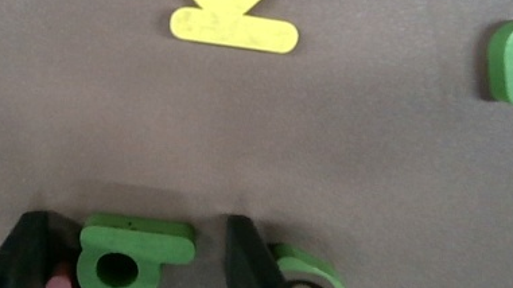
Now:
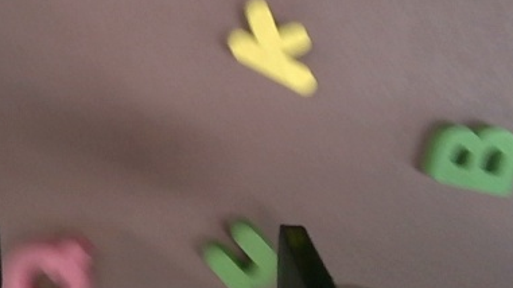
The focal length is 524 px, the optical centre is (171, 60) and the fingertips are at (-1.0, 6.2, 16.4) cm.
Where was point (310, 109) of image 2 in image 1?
[303, 68]
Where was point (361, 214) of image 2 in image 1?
[429, 183]
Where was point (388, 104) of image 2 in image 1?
[410, 26]
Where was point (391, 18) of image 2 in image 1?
out of view
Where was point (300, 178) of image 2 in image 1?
[328, 163]
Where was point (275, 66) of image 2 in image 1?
[234, 29]
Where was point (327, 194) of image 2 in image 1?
[373, 172]
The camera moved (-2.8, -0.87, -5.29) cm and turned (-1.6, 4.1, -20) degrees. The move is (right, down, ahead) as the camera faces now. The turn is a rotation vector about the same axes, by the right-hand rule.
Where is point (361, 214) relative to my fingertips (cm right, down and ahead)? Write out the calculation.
Match in image 1: (429, 183)
Lens distortion: small
Without the rotation = (429, 183) rotated by (1.6, -4.1, 20) degrees = (330, 236)
Disparity in x = 330 − 361 = -31 px
Pixels from centre = 330 − 171 = 159 px
Depth = (focal length × move right − pixels from centre × move ahead) / disparity = (524 × (-2.8) − 159 × (-5.29)) / (-31) = (-1467.2 − (-841.11)) / (-31) = -626.09 / (-31) = 20.2 cm
Right of the camera = (x − centre x) × depth / focal length = (361 − 171) × 20.2 / 524 = 7.3 cm
Down from the camera = (y − centre y) × depth / focal length = (214 − 60) × 20.2 / 524 = 5.9 cm
Offset = (right, down, depth) − fingertips = (7.3, 5.9, 20.2) − (-1.0, 6.2, 16.4) = (8.3, -0.3, 3.8) cm
Would the fingertips close on that exact spot? no
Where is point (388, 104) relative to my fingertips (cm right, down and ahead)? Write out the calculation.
Match in image 1: (410, 26)
Lens distortion: small
Without the rotation = (410, 26) rotated by (1.6, -4.1, 20) degrees = (367, 88)
Disparity in x = 367 − 388 = -21 px
Pixels from centre = 367 − 171 = 196 px
Depth = (focal length × move right − pixels from centre × move ahead) / disparity = (524 × (-2.8) − 196 × (-5.29)) / (-21) = (-1467.2 − (-1036.84)) / (-21) = -430.36 / (-21) = 20.5 cm
Right of the camera = (x − centre x) × depth / focal length = (388 − 171) × 20.5 / 524 = 8.5 cm
Down from the camera = (y − centre y) × depth / focal length = (104 − 60) × 20.5 / 524 = 1.7 cm
Offset = (right, down, depth) − fingertips = (8.5, 1.7, 20.5) − (-1.0, 6.2, 16.4) = (9.5, -4.5, 4.1) cm
Would the fingertips close on that exact spot? no
